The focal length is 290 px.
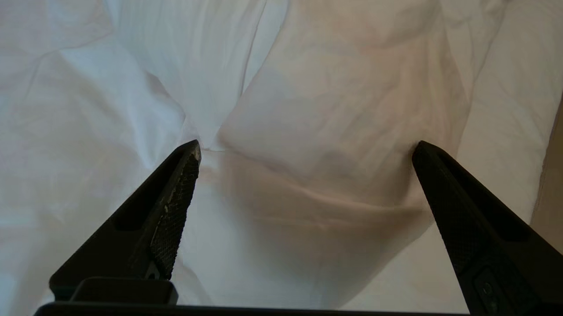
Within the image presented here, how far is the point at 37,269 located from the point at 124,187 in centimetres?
7.0

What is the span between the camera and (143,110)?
23.6 centimetres

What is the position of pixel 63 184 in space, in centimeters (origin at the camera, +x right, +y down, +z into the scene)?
(-16.0, 1.7, 20.8)

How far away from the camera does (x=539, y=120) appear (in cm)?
36.1

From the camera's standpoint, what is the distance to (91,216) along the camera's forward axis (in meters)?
0.200

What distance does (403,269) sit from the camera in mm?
252

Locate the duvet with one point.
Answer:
(334, 109)

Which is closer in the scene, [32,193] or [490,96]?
[32,193]

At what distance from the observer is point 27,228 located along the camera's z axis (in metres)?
0.189

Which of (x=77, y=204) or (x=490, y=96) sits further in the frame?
(x=490, y=96)

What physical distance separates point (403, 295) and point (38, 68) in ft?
1.269

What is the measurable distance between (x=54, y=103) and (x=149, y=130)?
3.64 inches

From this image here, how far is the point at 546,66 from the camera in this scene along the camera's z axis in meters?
0.404

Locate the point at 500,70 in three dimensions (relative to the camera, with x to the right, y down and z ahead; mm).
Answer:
(287, -121, 372)

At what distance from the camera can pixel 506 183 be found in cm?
31.0

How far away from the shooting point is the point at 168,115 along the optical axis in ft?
0.747

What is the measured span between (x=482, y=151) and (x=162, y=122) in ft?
1.092
